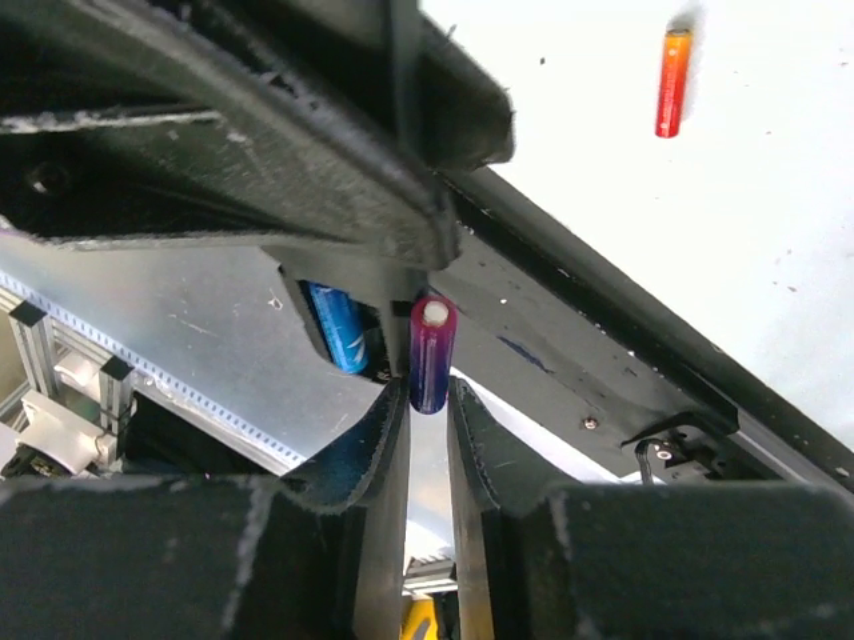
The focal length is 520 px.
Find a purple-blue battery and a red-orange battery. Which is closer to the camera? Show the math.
Purple-blue battery: at (431, 326), depth ≈ 11.7 cm
Red-orange battery: at (677, 40), depth ≈ 20.5 cm
Comparison: 11.7 < 20.5
Answer: purple-blue battery
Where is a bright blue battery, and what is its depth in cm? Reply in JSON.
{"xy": [336, 310], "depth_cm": 13.0}
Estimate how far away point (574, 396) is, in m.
0.391
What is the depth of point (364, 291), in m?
0.114
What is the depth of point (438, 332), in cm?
11.9
